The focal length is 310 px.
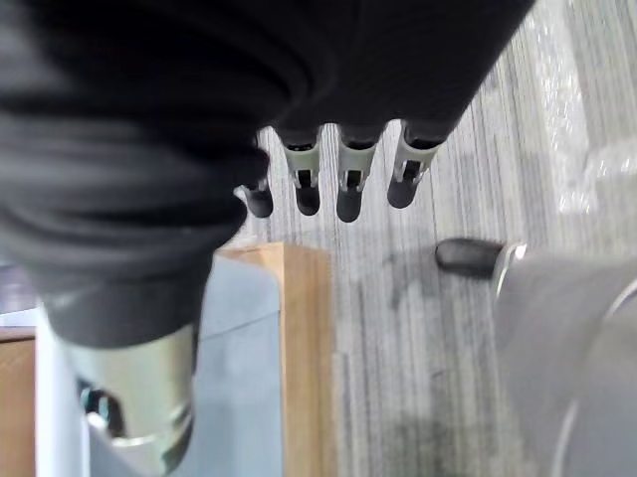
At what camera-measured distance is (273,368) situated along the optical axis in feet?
1.77

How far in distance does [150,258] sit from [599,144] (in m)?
0.70

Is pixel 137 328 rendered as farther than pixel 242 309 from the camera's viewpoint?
No

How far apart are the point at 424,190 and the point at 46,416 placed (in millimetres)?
625

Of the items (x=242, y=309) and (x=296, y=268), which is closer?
(x=242, y=309)

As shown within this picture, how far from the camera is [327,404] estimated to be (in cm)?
68.2

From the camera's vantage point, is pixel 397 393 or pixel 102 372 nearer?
pixel 102 372

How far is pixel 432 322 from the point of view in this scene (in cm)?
60.1

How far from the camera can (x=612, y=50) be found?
49.4 centimetres

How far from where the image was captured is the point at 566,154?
1.706 feet

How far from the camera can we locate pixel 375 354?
64.4 cm

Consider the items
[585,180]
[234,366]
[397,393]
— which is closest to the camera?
[234,366]

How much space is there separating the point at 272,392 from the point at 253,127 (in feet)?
1.75

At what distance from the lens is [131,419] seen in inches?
2.79

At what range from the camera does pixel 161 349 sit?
0.07 meters

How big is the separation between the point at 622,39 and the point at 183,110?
763mm

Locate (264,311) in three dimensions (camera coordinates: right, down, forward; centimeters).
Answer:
(-6.7, 9.7, 52.5)

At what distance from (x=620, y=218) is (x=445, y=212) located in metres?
0.25

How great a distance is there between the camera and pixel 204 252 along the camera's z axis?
0.07 meters

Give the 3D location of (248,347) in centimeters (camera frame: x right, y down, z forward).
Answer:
(-8.4, 14.2, 47.6)

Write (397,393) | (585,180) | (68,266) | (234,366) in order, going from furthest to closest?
(397,393), (585,180), (234,366), (68,266)

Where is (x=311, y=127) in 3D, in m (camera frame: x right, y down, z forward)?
(0.002, -0.041, 0.101)

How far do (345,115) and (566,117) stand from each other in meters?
0.64
